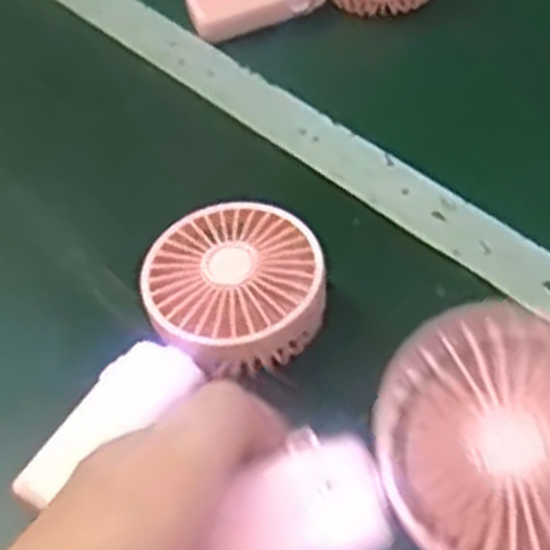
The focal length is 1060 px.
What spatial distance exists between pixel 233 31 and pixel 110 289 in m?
0.240

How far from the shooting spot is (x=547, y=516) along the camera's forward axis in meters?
0.349

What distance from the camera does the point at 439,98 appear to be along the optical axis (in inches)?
30.37

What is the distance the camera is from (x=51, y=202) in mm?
600

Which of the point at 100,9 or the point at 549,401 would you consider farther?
the point at 100,9

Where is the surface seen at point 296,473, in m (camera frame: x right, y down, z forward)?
(0.007, 0.069, 0.376)

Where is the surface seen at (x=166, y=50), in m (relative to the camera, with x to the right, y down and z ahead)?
(-0.072, -0.150, 0.694)

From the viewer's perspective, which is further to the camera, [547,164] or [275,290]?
[547,164]

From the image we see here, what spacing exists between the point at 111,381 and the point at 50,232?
0.417 ft

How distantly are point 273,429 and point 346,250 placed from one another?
0.207 metres

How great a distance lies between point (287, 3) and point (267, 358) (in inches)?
11.93

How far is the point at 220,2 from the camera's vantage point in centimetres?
69.9

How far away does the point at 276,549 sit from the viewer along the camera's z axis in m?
0.369

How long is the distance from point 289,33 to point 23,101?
0.623 ft

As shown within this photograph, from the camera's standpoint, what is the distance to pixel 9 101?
669 mm

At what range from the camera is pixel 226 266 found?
510mm

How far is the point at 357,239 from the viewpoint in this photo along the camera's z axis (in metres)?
0.578

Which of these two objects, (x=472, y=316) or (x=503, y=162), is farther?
(x=503, y=162)

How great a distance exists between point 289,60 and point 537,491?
0.449 metres

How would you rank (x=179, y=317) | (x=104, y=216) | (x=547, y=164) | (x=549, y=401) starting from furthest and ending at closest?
(x=547, y=164) > (x=104, y=216) > (x=179, y=317) > (x=549, y=401)

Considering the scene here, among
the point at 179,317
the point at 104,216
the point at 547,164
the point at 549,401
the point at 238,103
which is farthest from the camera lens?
the point at 547,164

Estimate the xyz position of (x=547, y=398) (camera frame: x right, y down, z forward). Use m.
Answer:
(0.091, 0.041, 0.356)

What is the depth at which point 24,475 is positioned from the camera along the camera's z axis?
0.465 metres
